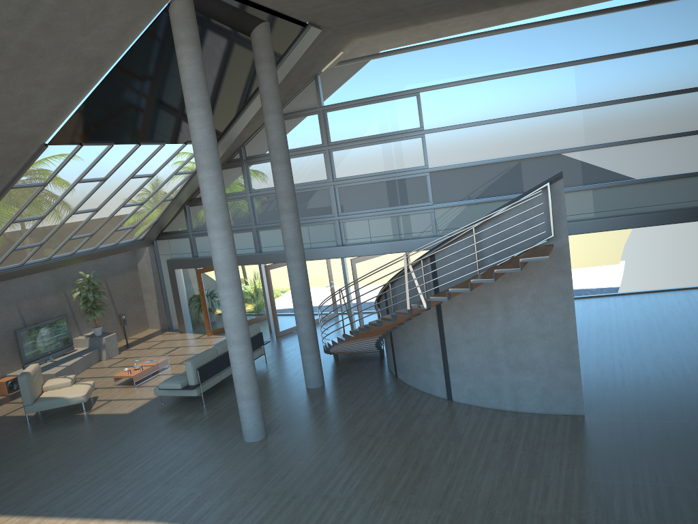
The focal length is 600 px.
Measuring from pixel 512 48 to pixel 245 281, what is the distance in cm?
983

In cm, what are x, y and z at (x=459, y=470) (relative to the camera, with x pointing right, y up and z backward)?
(145, -274, -796)

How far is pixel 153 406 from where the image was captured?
12.1 m

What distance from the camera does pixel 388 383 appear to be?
11582 mm

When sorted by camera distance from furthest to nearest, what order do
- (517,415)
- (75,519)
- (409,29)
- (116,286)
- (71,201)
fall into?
(116,286)
(409,29)
(71,201)
(517,415)
(75,519)

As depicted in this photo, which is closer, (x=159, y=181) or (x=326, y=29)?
(x=326, y=29)

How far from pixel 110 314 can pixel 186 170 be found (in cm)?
583

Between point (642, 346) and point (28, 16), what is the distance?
449 inches

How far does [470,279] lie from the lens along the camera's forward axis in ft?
29.0

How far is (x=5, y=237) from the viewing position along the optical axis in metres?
12.4

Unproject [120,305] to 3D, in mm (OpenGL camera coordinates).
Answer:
(-7037, -1336, -18656)

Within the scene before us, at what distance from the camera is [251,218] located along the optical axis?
1645 centimetres

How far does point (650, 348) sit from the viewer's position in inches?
449

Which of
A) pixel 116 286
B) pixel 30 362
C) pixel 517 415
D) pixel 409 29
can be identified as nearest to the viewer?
pixel 517 415

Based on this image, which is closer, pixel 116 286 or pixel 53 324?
pixel 53 324

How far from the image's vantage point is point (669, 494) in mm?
6781

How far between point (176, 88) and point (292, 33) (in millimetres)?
2585

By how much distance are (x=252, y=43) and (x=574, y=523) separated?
30.2 feet

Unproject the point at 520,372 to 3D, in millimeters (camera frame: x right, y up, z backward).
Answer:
(2645, -1709, -9327)

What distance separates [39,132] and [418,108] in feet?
26.5

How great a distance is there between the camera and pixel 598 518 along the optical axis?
21.4ft

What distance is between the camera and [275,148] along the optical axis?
11.2 m

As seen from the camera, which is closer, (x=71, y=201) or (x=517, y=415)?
(x=517, y=415)
